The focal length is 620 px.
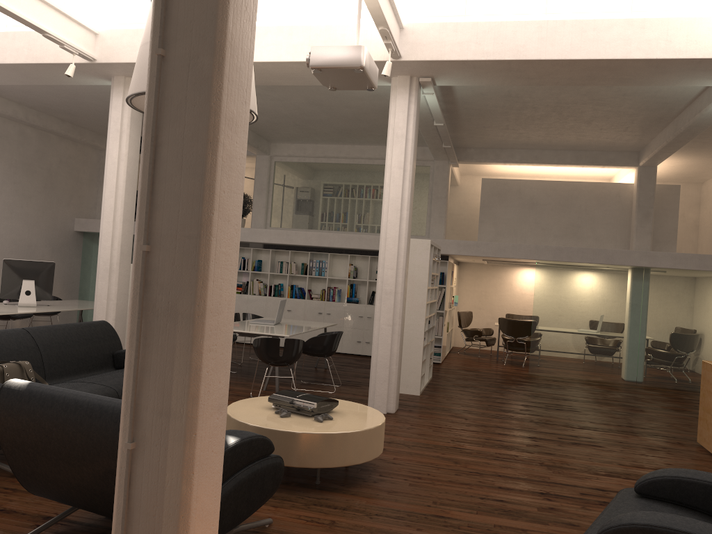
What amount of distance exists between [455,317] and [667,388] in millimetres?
6505

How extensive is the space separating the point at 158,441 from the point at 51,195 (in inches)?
581

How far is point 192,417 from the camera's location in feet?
9.61

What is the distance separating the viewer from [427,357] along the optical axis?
1203 centimetres

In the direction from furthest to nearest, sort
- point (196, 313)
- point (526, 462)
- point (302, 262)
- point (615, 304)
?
point (302, 262) > point (615, 304) > point (526, 462) > point (196, 313)

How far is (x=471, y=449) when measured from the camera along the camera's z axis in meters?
7.45

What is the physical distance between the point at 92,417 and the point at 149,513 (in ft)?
3.43

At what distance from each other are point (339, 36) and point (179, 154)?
6.34 metres

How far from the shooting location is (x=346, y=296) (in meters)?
15.3

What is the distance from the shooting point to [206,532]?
10.3 feet

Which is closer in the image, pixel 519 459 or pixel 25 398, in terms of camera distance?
pixel 25 398

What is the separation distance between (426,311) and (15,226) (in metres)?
10.1

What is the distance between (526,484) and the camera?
6.29 metres

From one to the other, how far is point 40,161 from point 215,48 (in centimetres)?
1438

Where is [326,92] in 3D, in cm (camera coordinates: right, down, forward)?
(-55, -323, 1139)

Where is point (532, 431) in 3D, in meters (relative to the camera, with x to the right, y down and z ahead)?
(2.46, 2.30, 8.62)

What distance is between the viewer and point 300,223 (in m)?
16.3

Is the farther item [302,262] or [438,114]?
[302,262]

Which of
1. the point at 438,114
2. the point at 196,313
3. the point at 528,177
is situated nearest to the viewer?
the point at 196,313

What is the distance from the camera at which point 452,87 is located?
10.6 metres

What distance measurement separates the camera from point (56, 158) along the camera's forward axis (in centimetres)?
1584

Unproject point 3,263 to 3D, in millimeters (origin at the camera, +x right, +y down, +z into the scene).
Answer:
(-6575, -71, 11512)

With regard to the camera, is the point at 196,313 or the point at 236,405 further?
the point at 236,405
